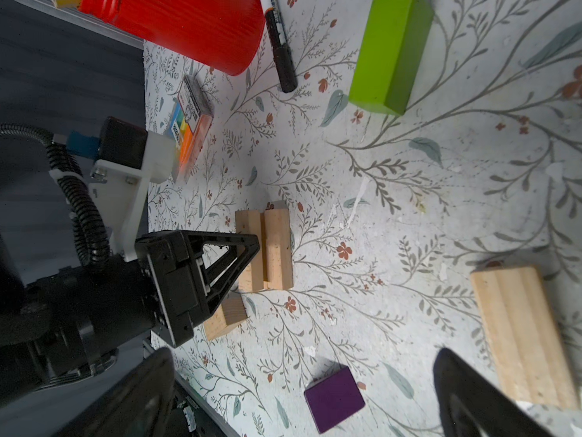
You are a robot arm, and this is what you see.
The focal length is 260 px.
If this photo were flipped left-to-right, would the purple block located at <334, 399> appear to the right or left of the wood plank located at <536, 379>?
a) left
b) right
b) right
To reach the grooved plank located at <246, 217> starting at the purple block located at <334, 399>, which would be the wrong way to move in the image, right or left?
a) left
b) right
b) right
If the grooved plank located at <246, 217> and the green block located at <399, 21> swapped places, which one would move rightward in the picture, the green block located at <399, 21> or the grooved plank located at <246, 217>?
a) the green block
b) the grooved plank
b) the grooved plank
If this photo were flipped top to bottom, would the green block located at <399, 21> appear to the right or left of the wood plank located at <536, 379>?
a) right
b) left
b) left
To stretch a string straight from the camera to one object, which needs the shorter string, the wood plank located at <536, 379> or the purple block located at <334, 399>?
a) the purple block
b) the wood plank
b) the wood plank
If a horizontal line swept down the image from its top edge, which would it touch first, the wood plank located at <536, 379> or the green block located at <399, 21>?
a) the wood plank
b) the green block
b) the green block
